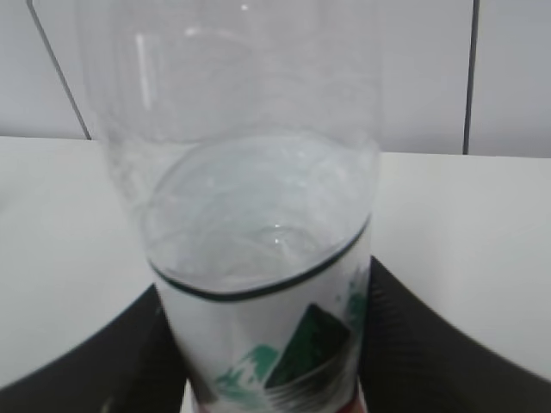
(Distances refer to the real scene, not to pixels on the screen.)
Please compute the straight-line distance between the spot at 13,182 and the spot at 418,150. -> Estimated: 40.5 centimeters.
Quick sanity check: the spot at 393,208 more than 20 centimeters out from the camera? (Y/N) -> Y
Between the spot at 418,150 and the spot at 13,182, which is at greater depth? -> The spot at 13,182 is further.
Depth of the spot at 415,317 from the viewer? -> It's roughly 8.4 centimeters from the lens.
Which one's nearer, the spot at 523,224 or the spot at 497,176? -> The spot at 523,224 is closer to the camera.
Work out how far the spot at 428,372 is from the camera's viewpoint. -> Somewhere near 6.6 centimeters.
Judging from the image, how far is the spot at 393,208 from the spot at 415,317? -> About 21.5 centimeters, straight-line.
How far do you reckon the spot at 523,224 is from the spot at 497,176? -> It comes to 5.4 centimeters.
